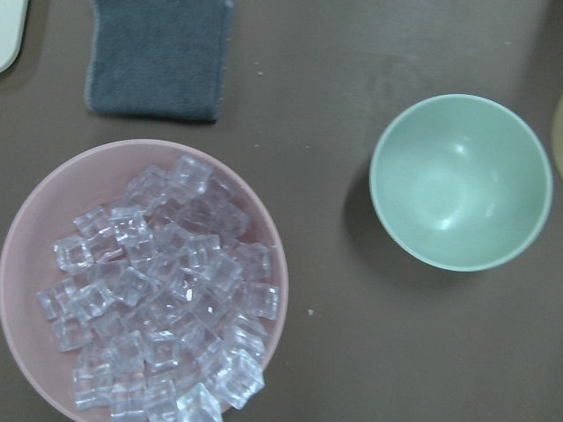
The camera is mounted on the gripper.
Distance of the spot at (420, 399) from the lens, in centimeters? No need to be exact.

35cm

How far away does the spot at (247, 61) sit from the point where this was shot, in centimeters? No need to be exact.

38cm

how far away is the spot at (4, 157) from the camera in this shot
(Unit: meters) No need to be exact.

0.39m

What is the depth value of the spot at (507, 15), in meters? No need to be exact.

0.37m

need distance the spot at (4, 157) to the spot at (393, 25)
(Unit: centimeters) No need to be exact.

39cm

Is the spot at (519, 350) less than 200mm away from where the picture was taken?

no

